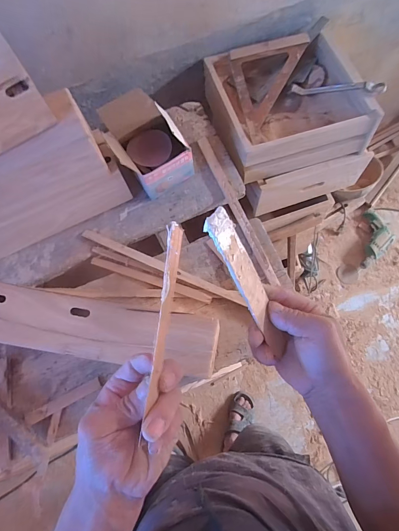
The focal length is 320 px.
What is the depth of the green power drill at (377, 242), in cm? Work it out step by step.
Edge pixels: (369, 208), (368, 267)
True size ≈ 26.9 cm
Size in pixels = √((369 - 368)² + (267 - 208)²) = 59 px
Distance = focal length · true size / size in pixels = 320 · 26.9 / 59 = 145.9 cm
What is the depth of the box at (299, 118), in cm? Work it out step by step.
Edge pixels: (220, 136), (375, 95)
True size ≈ 44.5 cm
Size in pixels = √((375 - 220)² + (136 - 95)²) = 160 px
Distance = focal length · true size / size in pixels = 320 · 44.5 / 160 = 89.0 cm
